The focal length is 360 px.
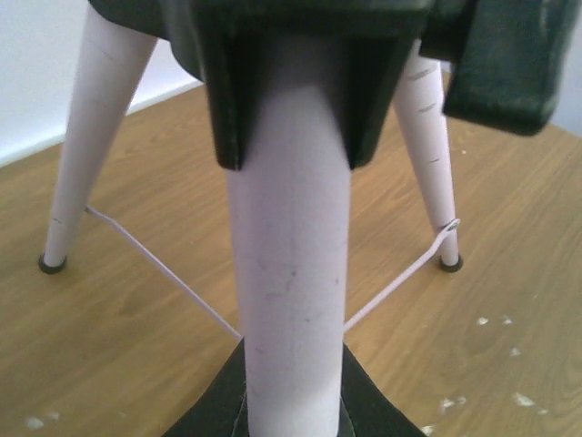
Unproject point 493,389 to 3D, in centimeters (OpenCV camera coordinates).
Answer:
(15.3, 12.5, 26.5)

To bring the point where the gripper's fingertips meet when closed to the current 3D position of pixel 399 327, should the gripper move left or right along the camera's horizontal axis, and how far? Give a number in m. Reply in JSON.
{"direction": "right", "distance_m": 0.089}

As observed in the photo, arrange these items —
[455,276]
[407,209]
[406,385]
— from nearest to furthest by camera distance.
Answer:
[406,385] < [455,276] < [407,209]

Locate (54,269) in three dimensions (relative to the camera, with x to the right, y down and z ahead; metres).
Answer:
(-0.194, 0.038, 0.291)

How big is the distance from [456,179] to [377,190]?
9.8cm

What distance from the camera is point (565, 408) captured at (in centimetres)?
26.1

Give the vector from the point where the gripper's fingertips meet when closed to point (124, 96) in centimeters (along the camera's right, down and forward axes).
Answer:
(-8.5, -9.9, 8.6)

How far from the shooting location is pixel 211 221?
1.118 feet

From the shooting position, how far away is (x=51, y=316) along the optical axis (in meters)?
0.273

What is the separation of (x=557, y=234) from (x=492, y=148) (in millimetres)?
134

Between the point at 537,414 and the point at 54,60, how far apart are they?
53.4cm

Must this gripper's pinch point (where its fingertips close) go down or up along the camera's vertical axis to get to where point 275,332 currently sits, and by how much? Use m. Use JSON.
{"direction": "up", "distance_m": 0.020}

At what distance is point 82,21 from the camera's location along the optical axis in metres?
0.361

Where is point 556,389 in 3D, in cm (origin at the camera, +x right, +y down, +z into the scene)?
(20.4, 12.7, 26.9)

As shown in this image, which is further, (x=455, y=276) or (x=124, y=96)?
(x=455, y=276)

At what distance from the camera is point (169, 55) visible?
0.448 metres

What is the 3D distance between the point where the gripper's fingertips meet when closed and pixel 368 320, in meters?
0.212

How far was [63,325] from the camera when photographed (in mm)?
269

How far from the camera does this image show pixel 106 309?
28.0 centimetres

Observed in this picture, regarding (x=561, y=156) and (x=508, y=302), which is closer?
(x=508, y=302)

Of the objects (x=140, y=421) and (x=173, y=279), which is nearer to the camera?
(x=140, y=421)

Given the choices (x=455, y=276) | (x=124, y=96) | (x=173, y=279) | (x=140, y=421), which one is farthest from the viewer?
(x=455, y=276)

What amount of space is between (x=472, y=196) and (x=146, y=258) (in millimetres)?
340

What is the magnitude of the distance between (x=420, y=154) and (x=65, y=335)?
0.287 m

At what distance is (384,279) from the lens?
31.7 centimetres

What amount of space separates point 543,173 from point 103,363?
49.7 cm

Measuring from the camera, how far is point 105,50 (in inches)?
6.43
